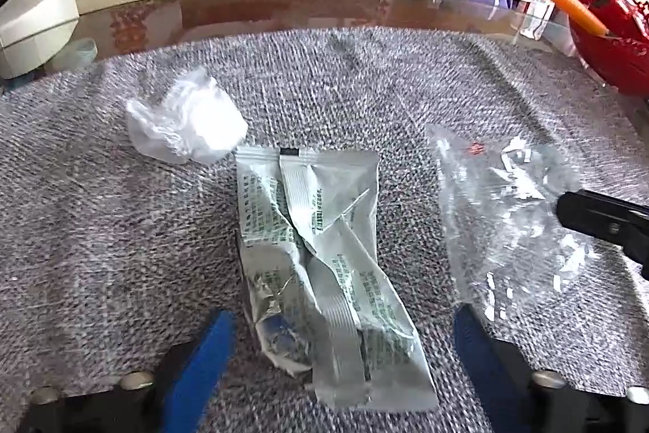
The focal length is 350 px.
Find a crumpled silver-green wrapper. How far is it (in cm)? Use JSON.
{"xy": [323, 274], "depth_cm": 13.3}
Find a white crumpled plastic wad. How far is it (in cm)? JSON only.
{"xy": [187, 121], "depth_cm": 13.8}
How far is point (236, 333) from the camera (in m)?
0.127
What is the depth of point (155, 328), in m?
0.120
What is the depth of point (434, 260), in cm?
16.0
